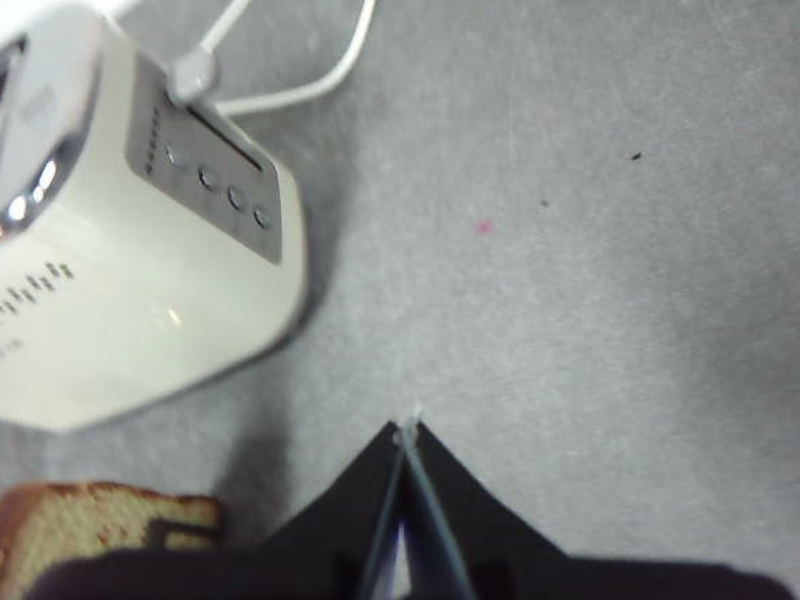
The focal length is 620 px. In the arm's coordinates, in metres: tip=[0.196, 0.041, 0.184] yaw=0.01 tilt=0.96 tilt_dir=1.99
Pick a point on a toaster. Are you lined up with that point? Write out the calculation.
Toaster: at (137, 256)
Where the gripper would land, going straight down: (604, 536)
Gap right in the image ≈ -0.170 m
Gap up in the image ≈ 0.118 m
Image right, in the arm's axes = (cos(yaw), sin(yaw)) = (cos(0.01), sin(0.01)) = (1.000, 0.010)
Image up, in the arm's axes = (-sin(yaw), cos(yaw)) = (-0.010, 1.000)
Move = gap right × image right + gap up × image up = -0.170 × (1.000, 0.010) + 0.118 × (-0.010, 1.000) = (-0.171, 0.116) m
New position = tip + move = (0.196, 0.041) + (-0.171, 0.116) = (0.025, 0.157) m
Length of the move = √((-0.171)² + 0.116²) = 0.207 m
Lined up (within 0.02 m)? 0.207 ≥ 0.02, so no
